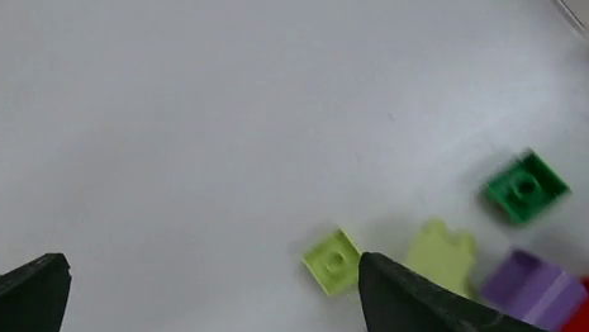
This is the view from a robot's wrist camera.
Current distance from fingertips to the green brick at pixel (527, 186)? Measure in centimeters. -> 21.5
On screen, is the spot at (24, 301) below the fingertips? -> yes
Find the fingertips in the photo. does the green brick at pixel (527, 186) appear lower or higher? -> higher
